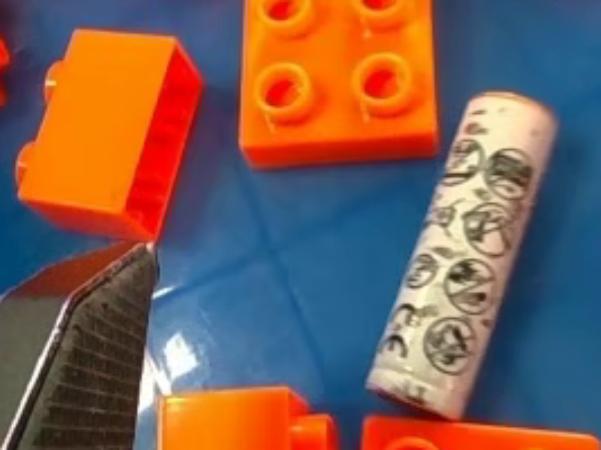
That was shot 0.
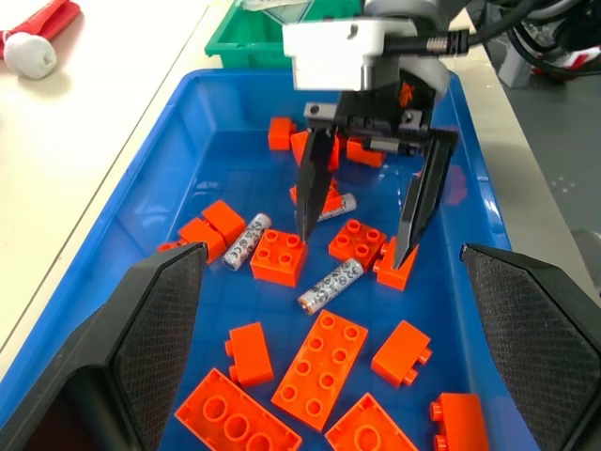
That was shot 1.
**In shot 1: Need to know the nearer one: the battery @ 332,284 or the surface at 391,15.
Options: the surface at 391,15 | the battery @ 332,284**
the surface at 391,15

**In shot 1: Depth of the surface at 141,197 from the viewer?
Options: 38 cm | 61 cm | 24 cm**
24 cm

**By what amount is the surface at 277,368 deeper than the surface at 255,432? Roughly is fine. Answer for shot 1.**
3 cm

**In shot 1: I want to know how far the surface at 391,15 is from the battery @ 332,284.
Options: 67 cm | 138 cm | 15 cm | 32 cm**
15 cm

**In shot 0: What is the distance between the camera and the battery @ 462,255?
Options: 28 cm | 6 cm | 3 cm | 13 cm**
13 cm

